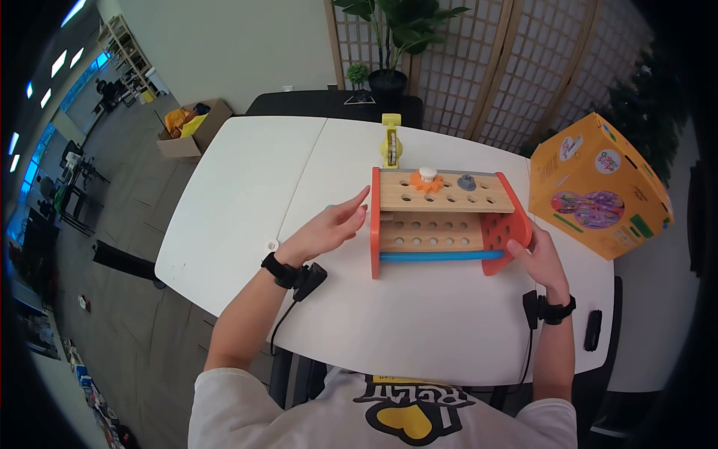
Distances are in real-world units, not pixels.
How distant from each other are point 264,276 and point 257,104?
1.309 meters

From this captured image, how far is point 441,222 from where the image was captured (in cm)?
45.9

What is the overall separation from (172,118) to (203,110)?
0.328m

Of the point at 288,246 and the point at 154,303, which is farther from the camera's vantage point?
the point at 154,303

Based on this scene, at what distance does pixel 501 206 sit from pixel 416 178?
14.9cm

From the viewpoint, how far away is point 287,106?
122.8 cm

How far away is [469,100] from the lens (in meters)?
1.002

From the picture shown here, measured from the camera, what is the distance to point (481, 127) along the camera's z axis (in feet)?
3.714

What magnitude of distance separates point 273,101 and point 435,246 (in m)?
1.322

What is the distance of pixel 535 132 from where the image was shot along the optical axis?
3.425 feet

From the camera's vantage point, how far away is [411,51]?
2.773 feet

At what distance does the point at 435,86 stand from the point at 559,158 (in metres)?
0.846

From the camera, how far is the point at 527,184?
499 mm

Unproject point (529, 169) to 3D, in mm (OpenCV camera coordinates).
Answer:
(504, -144, 515)

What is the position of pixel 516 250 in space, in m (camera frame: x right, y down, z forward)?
(0.240, 0.047, 0.279)

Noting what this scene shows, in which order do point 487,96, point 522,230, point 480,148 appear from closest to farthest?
point 522,230 < point 480,148 < point 487,96

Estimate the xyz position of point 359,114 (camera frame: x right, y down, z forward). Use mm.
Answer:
(23, -546, 1113)

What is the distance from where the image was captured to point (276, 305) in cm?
33.8

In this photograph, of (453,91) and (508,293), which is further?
(453,91)

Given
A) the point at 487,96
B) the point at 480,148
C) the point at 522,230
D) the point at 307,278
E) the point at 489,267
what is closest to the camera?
the point at 522,230

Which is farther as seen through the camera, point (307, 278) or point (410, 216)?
point (410, 216)

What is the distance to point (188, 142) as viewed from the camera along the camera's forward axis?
130.3 centimetres

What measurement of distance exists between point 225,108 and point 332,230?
1.734 meters
